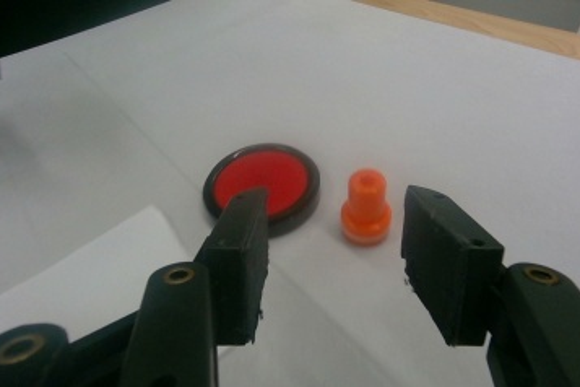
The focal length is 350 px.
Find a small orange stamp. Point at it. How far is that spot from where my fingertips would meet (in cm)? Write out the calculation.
Where the fingertips would meet: at (332, 215), depth ~ 11.2 cm
Small orange stamp: at (366, 205), depth ~ 17.4 cm
Ahead = object depth - fingertip depth = 17.4 - 11.2 = 6.2 cm
Right of the fingertips ~ 2.1 cm
Down from the fingertips ~ -0.1 cm
Distance = sqrt(ahead**2 + right**2 + down**2) = sqrt(6.2**2 + 2.1**2 + (-0.1)**2) = 6.5 cm
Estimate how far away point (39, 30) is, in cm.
44.3
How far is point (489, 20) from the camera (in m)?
0.401
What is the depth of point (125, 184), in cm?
23.7
